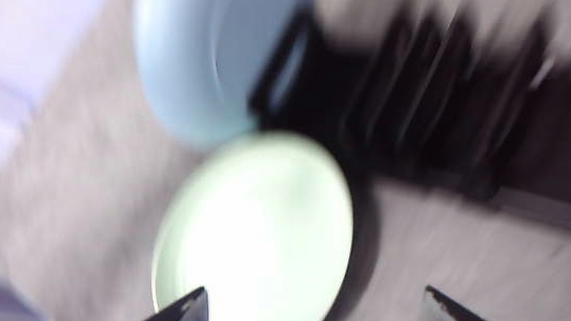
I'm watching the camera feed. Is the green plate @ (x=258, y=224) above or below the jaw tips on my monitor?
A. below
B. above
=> B
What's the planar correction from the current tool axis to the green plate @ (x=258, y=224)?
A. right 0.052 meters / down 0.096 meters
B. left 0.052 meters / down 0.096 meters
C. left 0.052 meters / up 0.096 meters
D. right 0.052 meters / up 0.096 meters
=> B
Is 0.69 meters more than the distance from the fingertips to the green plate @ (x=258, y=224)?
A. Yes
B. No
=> A
